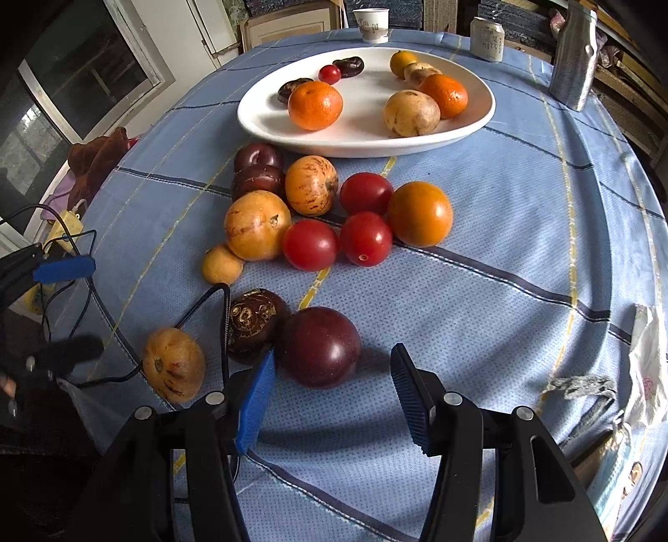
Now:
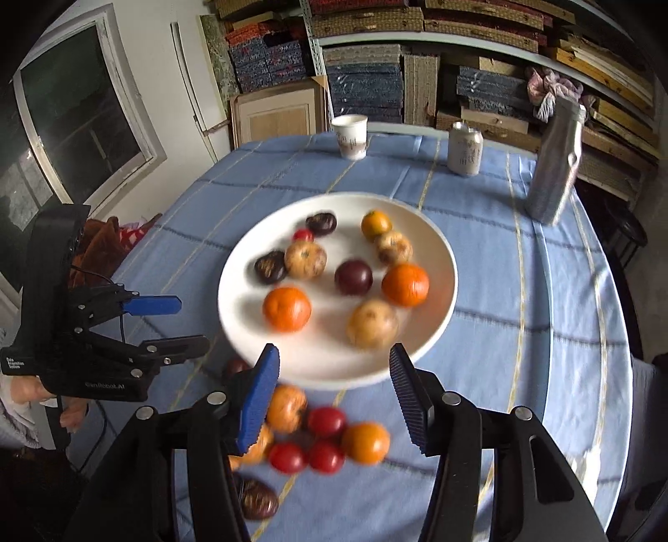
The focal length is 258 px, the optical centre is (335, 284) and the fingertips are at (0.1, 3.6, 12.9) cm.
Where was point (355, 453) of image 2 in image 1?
[408, 219]
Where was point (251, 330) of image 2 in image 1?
[275, 133]
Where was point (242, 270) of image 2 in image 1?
[264, 100]
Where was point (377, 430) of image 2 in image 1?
[438, 191]
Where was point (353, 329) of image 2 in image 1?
[392, 109]
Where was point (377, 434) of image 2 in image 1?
[438, 196]
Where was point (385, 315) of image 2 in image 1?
[426, 97]
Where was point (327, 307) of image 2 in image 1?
[358, 113]
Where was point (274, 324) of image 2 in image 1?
[302, 116]
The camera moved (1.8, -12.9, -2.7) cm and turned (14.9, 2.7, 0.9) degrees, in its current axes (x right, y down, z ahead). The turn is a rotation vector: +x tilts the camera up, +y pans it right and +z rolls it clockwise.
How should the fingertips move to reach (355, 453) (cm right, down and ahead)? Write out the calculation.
Same point in image 1: (408, 219)
Lens distortion: too large to triangulate
Estimated depth ~ 16.1 cm
Right of the camera ~ 1.5 cm
Down from the camera ~ 12.6 cm
Offset = (right, down, depth) - fingertips = (1.5, 12.6, 16.1) - (0.1, 3.6, 12.9) = (1.4, 9.0, 3.2) cm
Would closing now pinch that exact spot? no
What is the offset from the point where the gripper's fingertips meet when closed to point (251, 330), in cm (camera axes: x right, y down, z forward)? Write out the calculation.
Same point in image 1: (275, 133)
Lens distortion: too large to triangulate
Estimated depth ~ 25.4 cm
Right of the camera ~ -8.8 cm
Down from the camera ~ 4.8 cm
Offset = (right, down, depth) - fingertips = (-8.8, 4.8, 25.4) - (0.1, 3.6, 12.9) = (-8.9, 1.2, 12.5) cm
Would closing now pinch that exact spot? no
